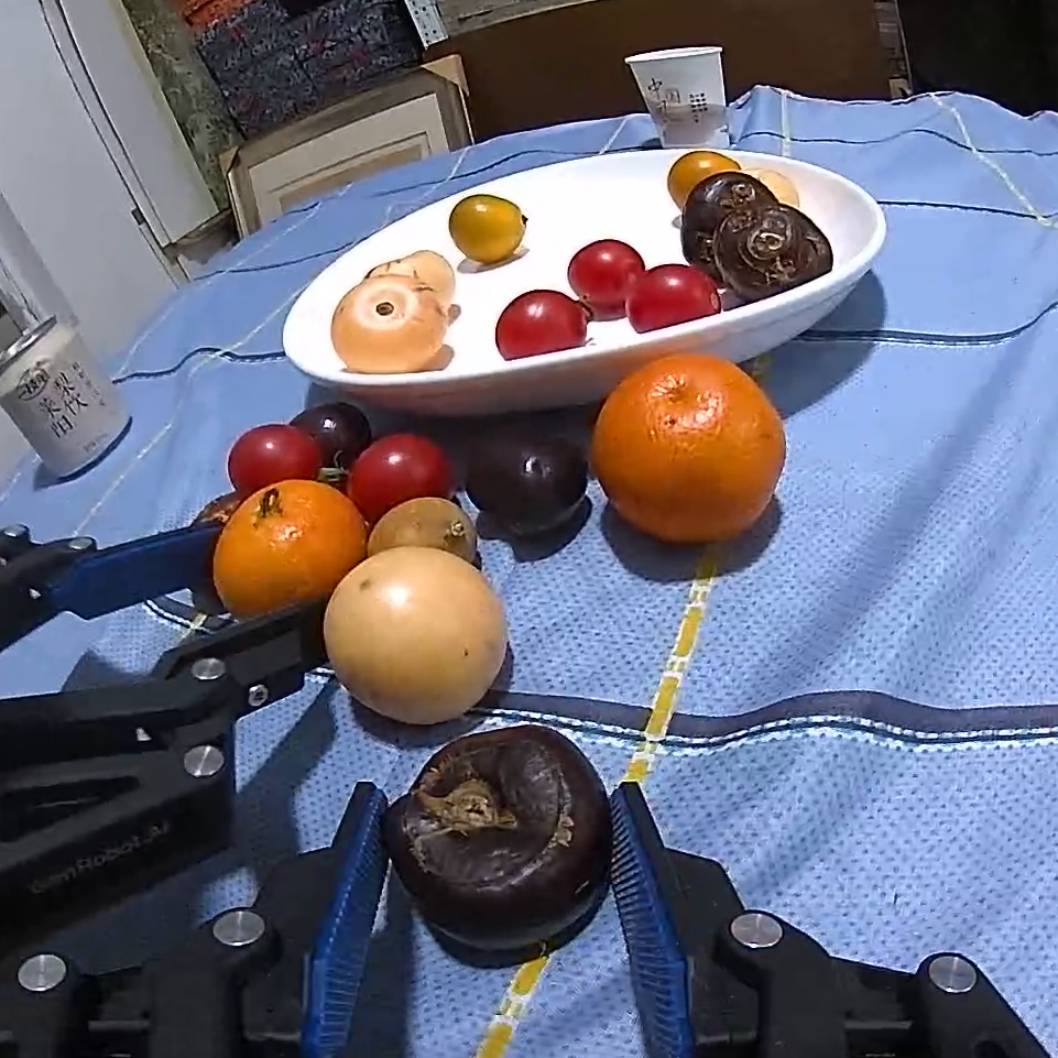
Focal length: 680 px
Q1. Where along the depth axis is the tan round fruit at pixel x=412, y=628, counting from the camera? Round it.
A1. approximately 14cm

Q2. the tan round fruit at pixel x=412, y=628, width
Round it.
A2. approximately 4cm

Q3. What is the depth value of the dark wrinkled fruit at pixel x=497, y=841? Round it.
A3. approximately 11cm

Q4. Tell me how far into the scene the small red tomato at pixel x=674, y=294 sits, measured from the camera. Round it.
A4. approximately 19cm

